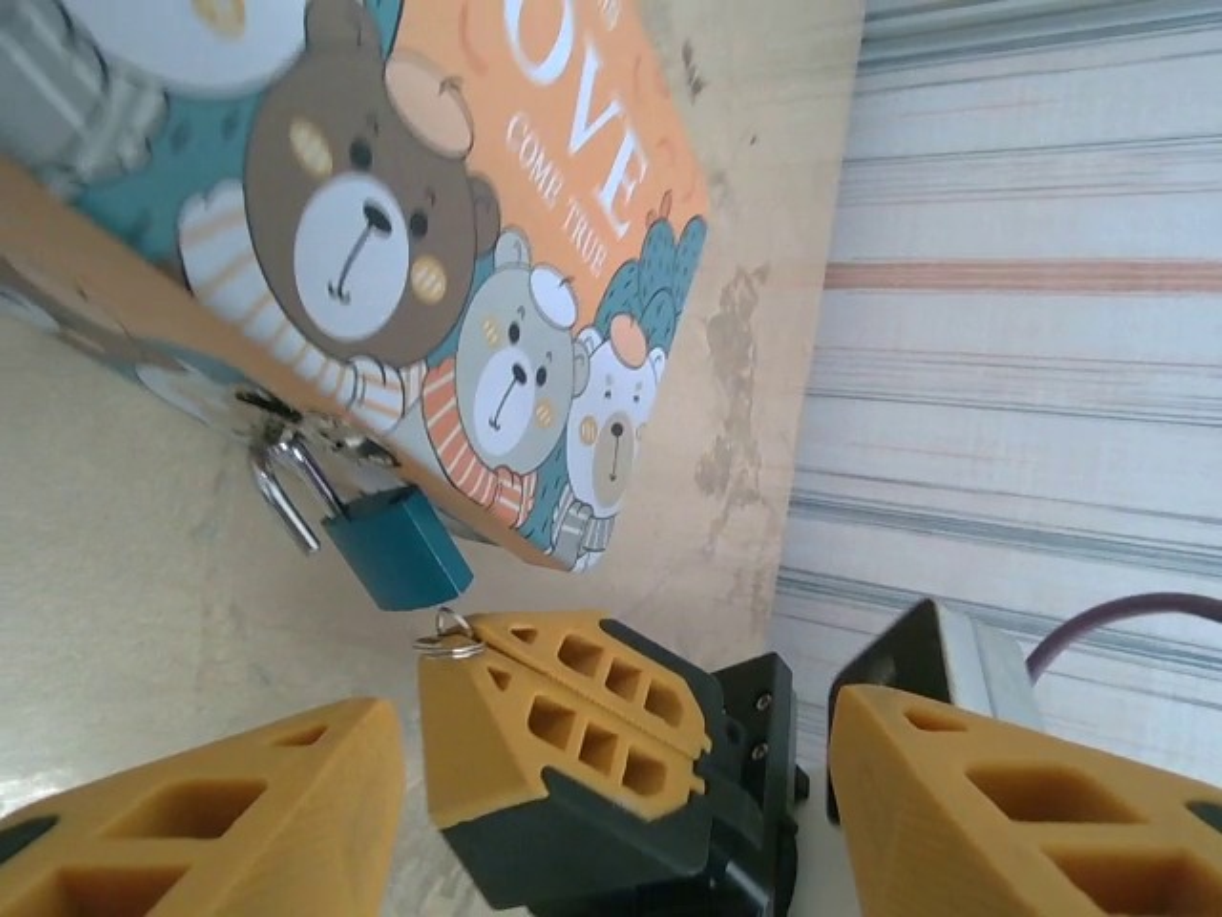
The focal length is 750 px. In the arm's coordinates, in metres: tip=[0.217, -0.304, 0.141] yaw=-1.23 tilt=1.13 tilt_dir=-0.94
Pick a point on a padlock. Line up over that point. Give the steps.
Padlock: at (398, 545)
Spot straight below the gripper: (58, 574)
Gap right in the image ≈ 0.034 m
Gap up in the image ≈ 0.006 m
Image right, in the arm's axes = (cos(yaw), sin(yaw)) = (cos(-1.23), sin(-1.23)) = (0.334, -0.942)
Image up, in the arm's axes = (-sin(yaw), cos(yaw)) = (0.942, 0.334)
Move = gap right · image right + gap up · image up = 0.034 · (0.334, -0.942) + 0.006 · (0.942, 0.334) = (0.017, -0.030) m
New position = tip + move = (0.217, -0.304) + (0.017, -0.030) = (0.234, -0.334) m
Distance to move = √(0.017² + (-0.030)²) = 0.034 m
Lined up already (within 0.02 m)? 0.034 ≥ 0.02, so no
